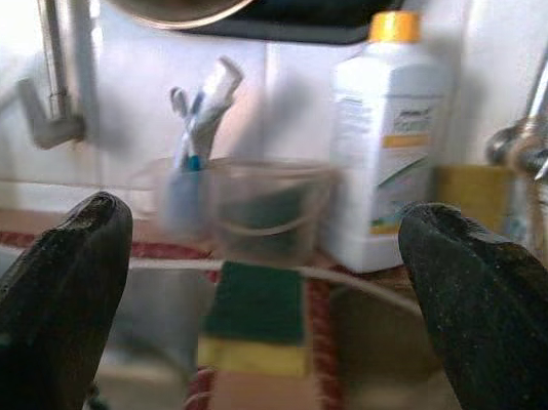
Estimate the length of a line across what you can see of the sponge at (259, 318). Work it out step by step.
True size ≈ 6.4 cm
Edge pixels: (207, 314), (303, 322)
Apparent size = √((303 − 207)² + (322 − 314)²) = 96 px
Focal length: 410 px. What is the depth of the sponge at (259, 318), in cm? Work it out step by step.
Distance from the camera = focal length × true size ÷ apparent size = 410 × 6.4 ÷ 96 = 27.3 cm
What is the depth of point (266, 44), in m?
0.42
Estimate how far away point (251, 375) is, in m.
0.26
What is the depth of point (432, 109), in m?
0.35
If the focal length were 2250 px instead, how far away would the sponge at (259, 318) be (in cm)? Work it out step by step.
Distance from the camera = focal length × true size ÷ apparent size = 2250 × 6.4 ÷ 96 = 150.0 cm
